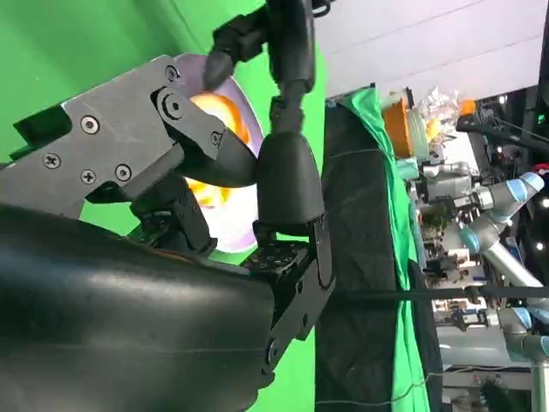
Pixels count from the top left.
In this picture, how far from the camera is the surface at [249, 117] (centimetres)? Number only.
42.5

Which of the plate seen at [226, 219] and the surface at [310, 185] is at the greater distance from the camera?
plate seen at [226, 219]

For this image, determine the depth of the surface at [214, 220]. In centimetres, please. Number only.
35.5

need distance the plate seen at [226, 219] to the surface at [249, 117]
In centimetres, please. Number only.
14.1

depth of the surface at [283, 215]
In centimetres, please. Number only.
12.9

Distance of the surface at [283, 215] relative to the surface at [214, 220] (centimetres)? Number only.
23.6

